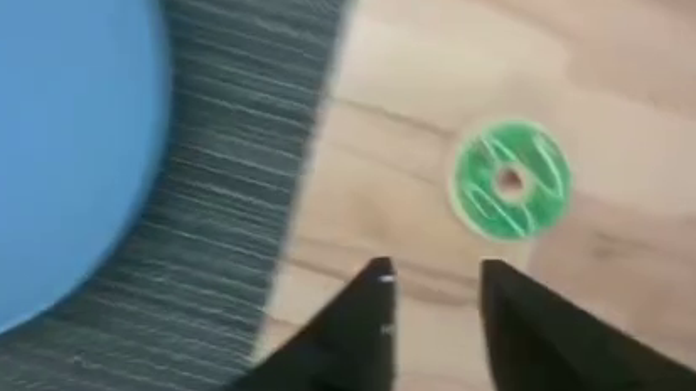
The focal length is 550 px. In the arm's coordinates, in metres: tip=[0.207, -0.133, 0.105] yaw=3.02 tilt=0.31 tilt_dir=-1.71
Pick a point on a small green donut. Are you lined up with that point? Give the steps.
Small green donut: pixel (509, 182)
Where the gripper would land: (408, 217)
Gap right in the image: about 0.043 m
Gap up in the image: about 0.014 m
Image right, in the arm's axes = (cos(yaw), sin(yaw)) = (cos(3.02), sin(3.02)) = (-0.993, 0.121)
Image up, in the arm's axes = (-sin(yaw), cos(yaw)) = (-0.121, -0.993)
Move = gap right * image right + gap up * image up = 0.043 * (-0.993, 0.121) + 0.014 * (-0.121, -0.993) = (-0.044, -0.009) m
New position = tip + move = (0.207, -0.133) + (-0.044, -0.009) = (0.163, -0.142) m
Distance to move = sqrt((-0.044)^2 + (-0.009)^2) = 0.045 m
Lined up (within 0.02 m)? 0.045 >= 0.02, so no
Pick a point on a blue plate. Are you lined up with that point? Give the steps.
Blue plate: pixel (7, 80)
Where the gripper would land: (408, 217)
Gap right in the image: about -0.157 m
Gap up in the image: about 0.055 m
Image right, in the arm's axes = (cos(yaw), sin(yaw)) = (cos(3.02), sin(3.02)) = (-0.993, 0.121)
Image up, in the arm's axes = (-sin(yaw), cos(yaw)) = (-0.121, -0.993)
Move = gap right * image right + gap up * image up = -0.157 * (-0.993, 0.121) + 0.055 * (-0.121, -0.993) = (0.149, -0.074) m
New position = tip + move = (0.207, -0.133) + (0.149, -0.074) = (0.356, -0.207) m
Distance to move = sqrt(0.149^2 + (-0.074)^2) = 0.166 m
Lined up (within 0.02 m)? 0.166 >= 0.02, so no
